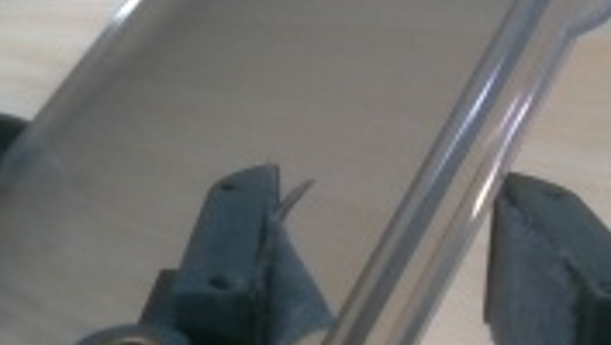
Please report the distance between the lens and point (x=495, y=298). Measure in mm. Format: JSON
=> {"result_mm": 107}
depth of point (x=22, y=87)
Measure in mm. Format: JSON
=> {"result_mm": 412}
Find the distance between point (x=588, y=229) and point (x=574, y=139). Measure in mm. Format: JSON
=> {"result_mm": 138}
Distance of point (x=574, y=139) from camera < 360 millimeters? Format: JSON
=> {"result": true}
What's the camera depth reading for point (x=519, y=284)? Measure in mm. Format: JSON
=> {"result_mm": 93}
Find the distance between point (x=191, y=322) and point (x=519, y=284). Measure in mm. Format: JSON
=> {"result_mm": 42}
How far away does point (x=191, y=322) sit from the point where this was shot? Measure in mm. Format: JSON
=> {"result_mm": 74}
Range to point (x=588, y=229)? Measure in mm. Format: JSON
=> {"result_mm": 87}
